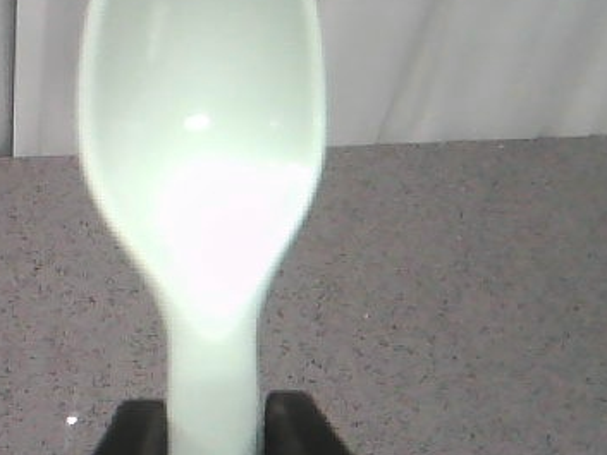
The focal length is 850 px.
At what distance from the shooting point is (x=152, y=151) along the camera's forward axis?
0.146 m

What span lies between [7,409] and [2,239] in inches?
5.77

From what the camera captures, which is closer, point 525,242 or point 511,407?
point 511,407

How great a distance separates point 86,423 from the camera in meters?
0.489

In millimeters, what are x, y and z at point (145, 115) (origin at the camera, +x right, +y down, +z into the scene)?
(-28, -20, 146)

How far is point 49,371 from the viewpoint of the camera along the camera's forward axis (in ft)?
1.673

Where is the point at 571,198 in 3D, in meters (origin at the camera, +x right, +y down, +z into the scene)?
(0.234, -0.025, 0.782)

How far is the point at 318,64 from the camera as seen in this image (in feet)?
0.457

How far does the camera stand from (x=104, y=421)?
19.43 inches

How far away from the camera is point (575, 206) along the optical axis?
0.773 metres

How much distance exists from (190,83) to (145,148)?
16 millimetres

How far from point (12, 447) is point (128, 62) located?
15.08 inches

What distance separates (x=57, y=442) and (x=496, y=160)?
490 millimetres

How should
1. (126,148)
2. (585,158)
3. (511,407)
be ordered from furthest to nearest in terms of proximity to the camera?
(585,158) > (511,407) > (126,148)

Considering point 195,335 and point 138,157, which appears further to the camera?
point 138,157

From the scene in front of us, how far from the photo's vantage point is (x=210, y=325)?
4.73 inches

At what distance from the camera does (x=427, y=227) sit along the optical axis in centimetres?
70.6

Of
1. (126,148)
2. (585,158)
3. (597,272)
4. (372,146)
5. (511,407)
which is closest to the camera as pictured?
(126,148)

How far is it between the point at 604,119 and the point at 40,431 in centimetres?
63.8

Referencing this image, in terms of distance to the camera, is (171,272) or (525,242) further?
(525,242)

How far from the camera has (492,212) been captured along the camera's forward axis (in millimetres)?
742

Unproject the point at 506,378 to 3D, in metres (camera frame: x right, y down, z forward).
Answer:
(0.137, 0.104, 0.598)

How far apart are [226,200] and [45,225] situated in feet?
1.602
